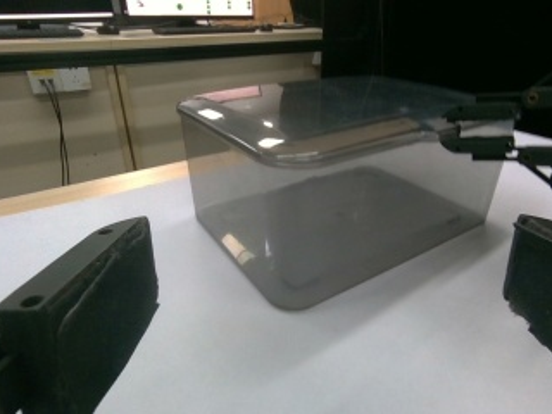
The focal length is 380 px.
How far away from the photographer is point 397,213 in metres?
0.245

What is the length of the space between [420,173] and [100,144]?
1388mm

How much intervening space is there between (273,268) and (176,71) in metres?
1.412

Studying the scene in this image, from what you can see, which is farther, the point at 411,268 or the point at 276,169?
the point at 411,268

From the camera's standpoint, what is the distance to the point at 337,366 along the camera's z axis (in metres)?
0.201

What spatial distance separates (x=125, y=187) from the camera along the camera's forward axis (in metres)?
0.449

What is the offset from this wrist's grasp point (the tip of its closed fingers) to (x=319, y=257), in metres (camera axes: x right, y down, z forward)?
(0.012, 0.023, 0.109)

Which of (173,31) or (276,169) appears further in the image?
(173,31)

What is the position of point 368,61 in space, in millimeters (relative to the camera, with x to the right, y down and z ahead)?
(362, -571, 1449)

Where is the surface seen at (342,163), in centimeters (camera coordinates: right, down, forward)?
(3.5, -2.3, 19.8)

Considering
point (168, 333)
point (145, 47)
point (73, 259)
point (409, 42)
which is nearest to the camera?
point (73, 259)

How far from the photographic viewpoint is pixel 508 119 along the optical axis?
240 millimetres

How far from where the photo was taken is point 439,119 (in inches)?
9.68

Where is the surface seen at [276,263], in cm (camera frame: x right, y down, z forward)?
(0.1, 3.3, 22.1)

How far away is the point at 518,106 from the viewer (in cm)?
23.0

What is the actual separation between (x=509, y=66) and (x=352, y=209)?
1.279 metres

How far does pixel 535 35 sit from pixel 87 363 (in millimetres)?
1420

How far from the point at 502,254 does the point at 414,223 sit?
88mm

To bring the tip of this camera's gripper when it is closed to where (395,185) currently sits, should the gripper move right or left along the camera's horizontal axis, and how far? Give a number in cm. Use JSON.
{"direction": "right", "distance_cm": 6.0}

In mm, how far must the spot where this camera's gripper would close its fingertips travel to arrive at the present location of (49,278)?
72

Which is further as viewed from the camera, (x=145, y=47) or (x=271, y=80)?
(x=271, y=80)

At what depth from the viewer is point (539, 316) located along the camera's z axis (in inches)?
3.11

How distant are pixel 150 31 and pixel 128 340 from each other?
5.631 ft

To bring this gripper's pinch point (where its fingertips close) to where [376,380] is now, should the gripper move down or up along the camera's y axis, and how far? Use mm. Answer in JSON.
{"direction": "down", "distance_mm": 83}

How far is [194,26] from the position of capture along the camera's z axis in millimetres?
1685

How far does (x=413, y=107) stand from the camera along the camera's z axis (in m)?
0.273

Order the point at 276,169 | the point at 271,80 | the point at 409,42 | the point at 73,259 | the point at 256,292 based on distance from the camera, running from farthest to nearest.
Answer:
the point at 271,80
the point at 409,42
the point at 256,292
the point at 276,169
the point at 73,259
